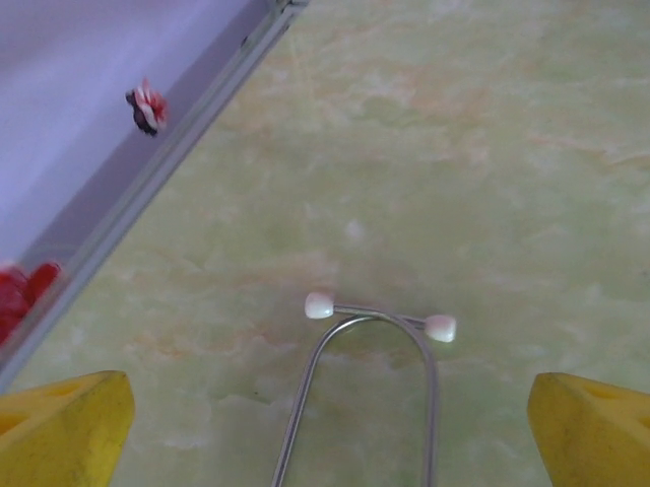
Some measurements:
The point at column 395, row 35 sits 317 mm from the camera.
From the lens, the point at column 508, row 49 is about 286 mm away.
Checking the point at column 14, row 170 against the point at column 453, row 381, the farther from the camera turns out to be the point at column 14, row 170.
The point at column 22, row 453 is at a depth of 63 mm.
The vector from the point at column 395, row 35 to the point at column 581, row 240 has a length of 218 mm.
